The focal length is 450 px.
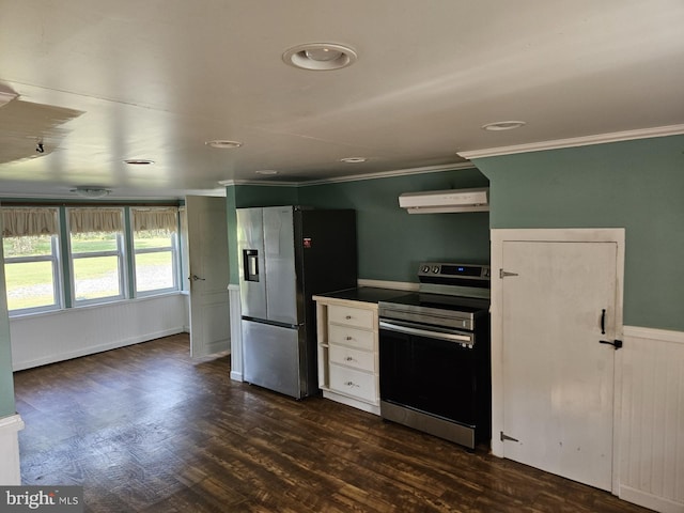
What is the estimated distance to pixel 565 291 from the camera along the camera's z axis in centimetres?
281

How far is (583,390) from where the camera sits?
278cm

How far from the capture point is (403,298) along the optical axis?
12.4 feet

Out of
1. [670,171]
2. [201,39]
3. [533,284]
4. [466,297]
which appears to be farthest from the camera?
[466,297]

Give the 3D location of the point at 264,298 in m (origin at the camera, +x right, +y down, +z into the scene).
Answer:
(-0.77, 0.42, 4.49)

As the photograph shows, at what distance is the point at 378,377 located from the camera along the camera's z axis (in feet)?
12.6

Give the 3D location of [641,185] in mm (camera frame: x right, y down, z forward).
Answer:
(1682, -399, 2529)

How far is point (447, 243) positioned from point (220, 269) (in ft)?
9.87

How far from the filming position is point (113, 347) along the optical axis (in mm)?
6383

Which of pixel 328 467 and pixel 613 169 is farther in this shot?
pixel 328 467

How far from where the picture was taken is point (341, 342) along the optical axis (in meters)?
4.11

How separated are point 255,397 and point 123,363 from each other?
7.48ft

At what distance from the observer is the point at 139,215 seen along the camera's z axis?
21.7 ft

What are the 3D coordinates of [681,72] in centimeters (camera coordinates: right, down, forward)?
(109, -59, 145)

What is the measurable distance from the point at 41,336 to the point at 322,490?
183 inches

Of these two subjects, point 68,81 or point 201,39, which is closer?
point 201,39

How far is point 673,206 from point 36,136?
3.30 m

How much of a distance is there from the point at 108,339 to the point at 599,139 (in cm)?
633

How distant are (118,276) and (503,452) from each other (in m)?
5.60

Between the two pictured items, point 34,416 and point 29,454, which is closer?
point 29,454

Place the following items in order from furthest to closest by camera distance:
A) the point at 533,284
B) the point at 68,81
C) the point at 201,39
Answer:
the point at 533,284 > the point at 68,81 > the point at 201,39

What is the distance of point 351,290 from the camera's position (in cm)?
454

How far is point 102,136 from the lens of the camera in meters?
2.21
